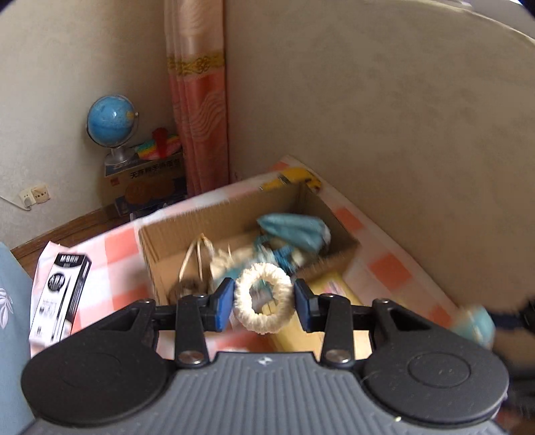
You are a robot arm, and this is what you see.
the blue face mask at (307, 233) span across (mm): 38
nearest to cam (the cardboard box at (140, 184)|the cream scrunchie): cream scrunchie
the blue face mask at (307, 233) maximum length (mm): 86
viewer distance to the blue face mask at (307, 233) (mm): 297
